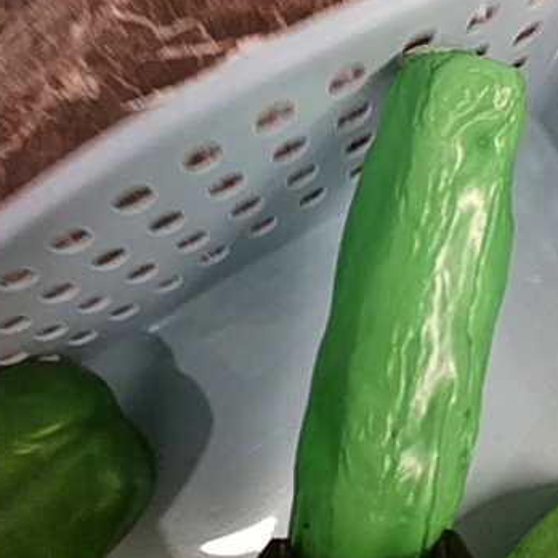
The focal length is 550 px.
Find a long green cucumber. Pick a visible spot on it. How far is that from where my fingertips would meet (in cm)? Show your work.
Where the fingertips would meet: pixel (363, 557), depth ~ 9.2 cm
Long green cucumber: pixel (390, 424), depth ~ 7.6 cm
Ahead = object depth - fingertip depth = 7.6 - 9.2 = -1.6 cm
Right of the fingertips ~ 0.3 cm
Down from the fingertips ~ -3.2 cm
Total distance = sqrt(ahead**2 + right**2 + down**2) = sqrt((-1.6)**2 + 0.3**2 + (-3.2)**2) = 3.6 cm
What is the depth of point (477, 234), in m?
0.081
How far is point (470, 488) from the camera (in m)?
0.145
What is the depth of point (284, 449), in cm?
14.9
